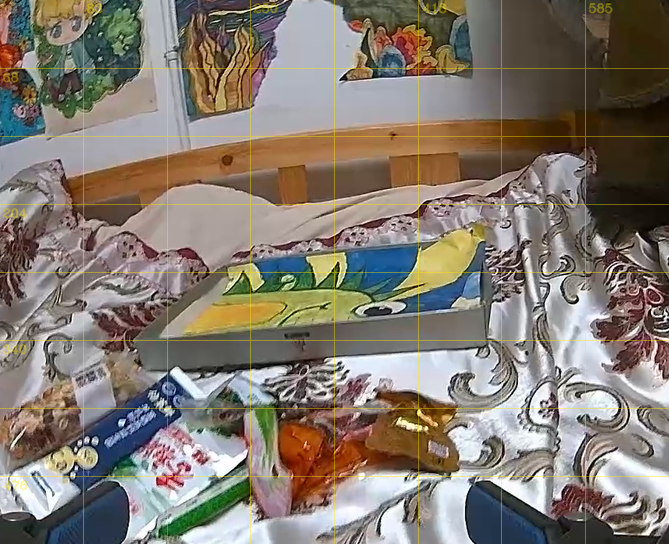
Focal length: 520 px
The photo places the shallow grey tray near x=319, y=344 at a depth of 18.0 inches.
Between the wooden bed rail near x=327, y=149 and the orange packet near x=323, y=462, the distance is 24.8 inches.
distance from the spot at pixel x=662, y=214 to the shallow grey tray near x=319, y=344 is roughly 15.0 inches
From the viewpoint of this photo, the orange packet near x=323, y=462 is 13.1 inches away.
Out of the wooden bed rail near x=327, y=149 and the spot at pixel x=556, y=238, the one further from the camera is the wooden bed rail near x=327, y=149.
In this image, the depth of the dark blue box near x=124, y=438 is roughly 14.3 inches.
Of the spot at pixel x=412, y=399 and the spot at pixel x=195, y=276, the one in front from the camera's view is the spot at pixel x=412, y=399.
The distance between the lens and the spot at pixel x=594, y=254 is 19.6 inches.
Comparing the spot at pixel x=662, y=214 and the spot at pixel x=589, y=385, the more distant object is the spot at pixel x=662, y=214.
